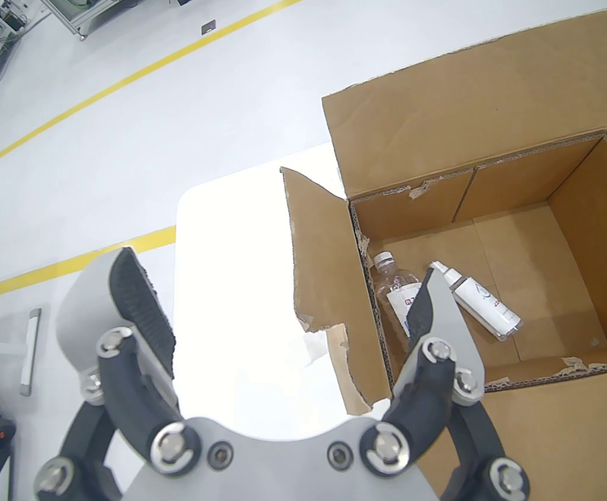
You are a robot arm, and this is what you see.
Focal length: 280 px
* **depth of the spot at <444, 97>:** 0.3 metres.
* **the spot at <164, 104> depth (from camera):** 1.8 metres.
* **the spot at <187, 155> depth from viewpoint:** 1.6 metres.
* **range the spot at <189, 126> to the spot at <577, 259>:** 1.8 metres.
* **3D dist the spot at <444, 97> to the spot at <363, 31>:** 1.6 metres.
